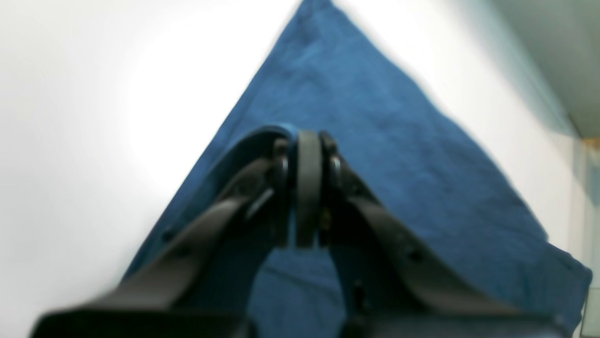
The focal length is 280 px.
Tell me whether the spot at pixel column 519, row 171 is closer to the camera than the spot at pixel column 498, row 252.
A) No
B) Yes
A
Distance between the spot at pixel column 540, row 283 and the spot at pixel column 590, row 172 please
A) 116.8 cm
B) 41.3 cm
C) 69.4 cm
D) 24.5 cm
B
The spot at pixel column 590, row 172 and the spot at pixel column 100, row 256: which one is nearer to the camera?
A) the spot at pixel column 100, row 256
B) the spot at pixel column 590, row 172
A
Estimate the camera's range to the spot at pixel column 362, row 58.
A) 19.7 cm
B) 12.7 cm
C) 30.4 cm
D) 8.2 cm
C
Measure the straight-line distance from the spot at pixel column 519, row 171 to the spot at pixel column 103, row 106.
A) 54.3 cm
B) 96.4 cm
A
Please tell me the depth of the spot at pixel column 540, row 283 as seen from the camera.
A) 59.8 cm
B) 38.7 cm
C) 25.0 cm
B
Looking at this photo, what's the depth of the spot at pixel column 103, row 106?
A) 17.8 cm
B) 32.4 cm
A
